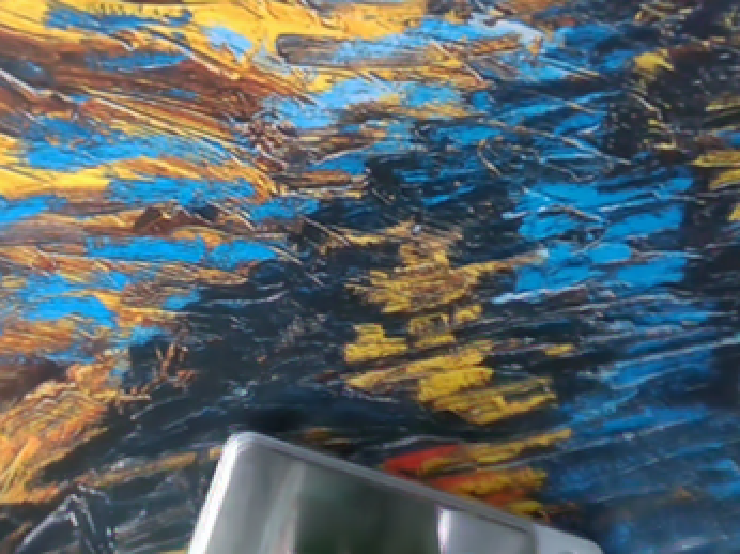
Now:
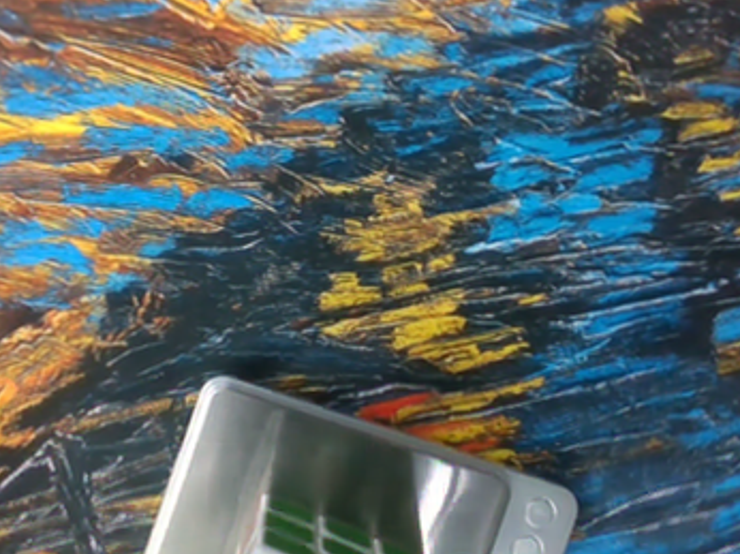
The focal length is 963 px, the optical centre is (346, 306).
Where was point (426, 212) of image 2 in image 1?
[453, 263]
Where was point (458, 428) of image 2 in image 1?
[485, 480]
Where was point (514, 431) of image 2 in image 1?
[541, 482]
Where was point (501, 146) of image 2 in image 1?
[529, 196]
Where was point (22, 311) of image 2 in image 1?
[45, 366]
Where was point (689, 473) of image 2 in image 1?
[718, 525]
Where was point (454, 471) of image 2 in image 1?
[477, 521]
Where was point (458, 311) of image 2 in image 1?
[485, 362]
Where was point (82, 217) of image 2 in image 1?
[105, 270]
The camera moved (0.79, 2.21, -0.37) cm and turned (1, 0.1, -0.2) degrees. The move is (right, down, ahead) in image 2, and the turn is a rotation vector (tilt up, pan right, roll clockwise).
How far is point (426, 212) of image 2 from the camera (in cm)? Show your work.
Match in image 1: (453, 263)
Lens distortion: small
With the camera's turn undone = (453, 263) rotated by (-1, -0.1, 0.2) degrees = (451, 280)
Parallax in y = 280 − 212 = 68 px
Pixels from centre = 280 − 306 = -26 px
Depth = (focal length × move down − pixels from centre × move ahead) ÷ parallax = (963 × 2.21 − (-26) × (-0.37)) ÷ 68 = (2128.23 − 9.62) ÷ 68 = 2118.61 ÷ 68 = 31.2 cm
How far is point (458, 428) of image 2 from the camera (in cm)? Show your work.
Match in image 1: (485, 480)
Lens distortion: small
With the camera's turn undone = (485, 480) rotated by (-1, -0.1, 0.2) degrees = (483, 498)
Parallax in y = 498 − 428 = 70 px
Pixels from centre = 498 − 306 = 192 px
Depth = (focal length × move down − pixels from centre × move ahead) ÷ parallax = (963 × 2.21 − 192 × (-0.37)) ÷ 70 = (2128.23 − (-71.04)) ÷ 70 = 2199.27 ÷ 70 = 31.4 cm
